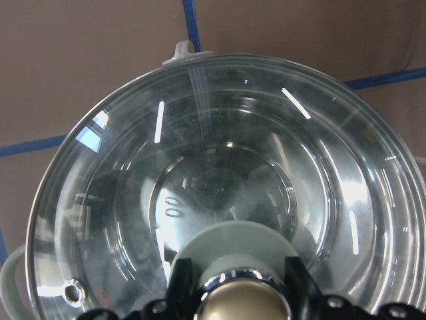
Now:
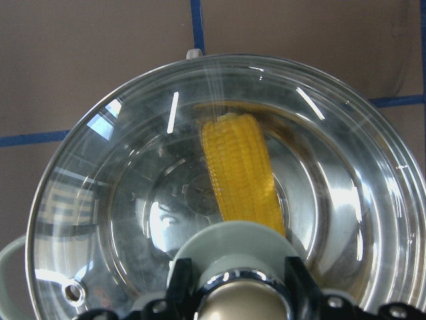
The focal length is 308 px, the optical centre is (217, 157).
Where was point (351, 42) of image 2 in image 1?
[353, 16]
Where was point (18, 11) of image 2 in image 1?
[11, 19]
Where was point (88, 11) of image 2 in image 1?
[78, 12]
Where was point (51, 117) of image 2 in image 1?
[53, 122]
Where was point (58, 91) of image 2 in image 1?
[58, 96]
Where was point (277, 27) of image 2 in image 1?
[273, 8]
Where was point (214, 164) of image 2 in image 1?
moved
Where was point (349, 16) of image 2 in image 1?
out of view
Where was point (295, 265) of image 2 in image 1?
on the gripper
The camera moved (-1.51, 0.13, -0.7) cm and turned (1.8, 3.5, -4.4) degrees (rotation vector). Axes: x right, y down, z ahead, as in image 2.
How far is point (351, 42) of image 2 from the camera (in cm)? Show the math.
Match in image 1: (353, 16)
Lens distortion: small
With the camera's turn undone = (353, 16) rotated by (-1.8, -3.5, 4.4) degrees = (339, 41)
Shift in x = 339 - 351 = -12 px
Pixels from centre = 339 - 217 = 122 px
Depth = (focal length * move right - pixels from centre * move ahead) / shift = (308 * (-1.51) - 122 * (-0.7)) / (-12) = (-465.08 - (-85.4)) / (-12) = -379.68 / (-12) = 31.6 cm
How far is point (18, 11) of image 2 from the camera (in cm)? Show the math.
Match in image 1: (11, 19)
Lens distortion: small
With the camera's turn undone = (11, 19) rotated by (-1.8, -3.5, 4.4) degrees = (-3, 8)
Shift in x = -3 - 18 = -21 px
Pixels from centre = -3 - 217 = -220 px
Depth = (focal length * move right - pixels from centre * move ahead) / shift = (308 * (-1.51) - (-220) * (-0.7)) / (-21) = (-465.08 - 154) / (-21) = -619.08 / (-21) = 29.5 cm
